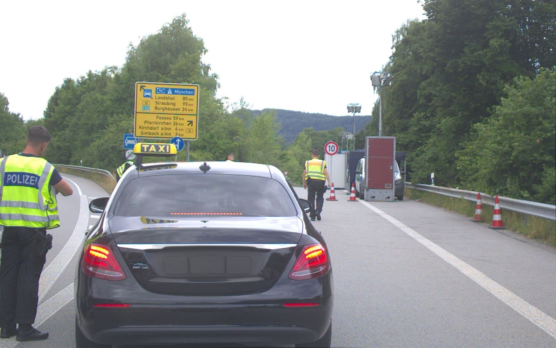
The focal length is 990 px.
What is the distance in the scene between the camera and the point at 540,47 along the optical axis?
42399mm

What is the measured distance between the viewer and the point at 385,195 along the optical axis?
41.3 metres

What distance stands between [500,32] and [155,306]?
3608 centimetres

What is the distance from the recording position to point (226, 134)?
60967 mm

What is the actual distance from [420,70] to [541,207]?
40375mm

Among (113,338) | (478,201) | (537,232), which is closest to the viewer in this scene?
(113,338)

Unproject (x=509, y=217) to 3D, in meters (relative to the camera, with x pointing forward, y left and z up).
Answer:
(23.49, -5.52, -1.10)

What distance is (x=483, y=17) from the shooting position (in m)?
43.0

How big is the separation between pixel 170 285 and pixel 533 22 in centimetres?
3856

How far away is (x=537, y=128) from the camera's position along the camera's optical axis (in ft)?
80.8

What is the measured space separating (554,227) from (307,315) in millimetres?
14750

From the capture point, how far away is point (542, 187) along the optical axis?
23.1 metres

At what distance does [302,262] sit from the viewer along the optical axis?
649 centimetres

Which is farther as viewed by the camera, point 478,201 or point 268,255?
point 478,201

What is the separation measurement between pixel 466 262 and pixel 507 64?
26.7 meters

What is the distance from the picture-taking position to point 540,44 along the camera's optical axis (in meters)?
40.9

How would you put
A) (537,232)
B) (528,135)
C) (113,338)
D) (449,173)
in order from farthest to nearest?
(449,173) > (528,135) > (537,232) > (113,338)

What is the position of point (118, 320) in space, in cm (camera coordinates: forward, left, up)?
(621, 98, -93)

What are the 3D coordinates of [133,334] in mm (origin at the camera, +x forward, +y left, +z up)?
(6214, 895, -1020)

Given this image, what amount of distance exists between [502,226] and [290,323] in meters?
17.7

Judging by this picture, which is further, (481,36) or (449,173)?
(449,173)

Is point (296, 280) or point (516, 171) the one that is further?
point (516, 171)

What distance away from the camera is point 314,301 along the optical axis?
631 cm
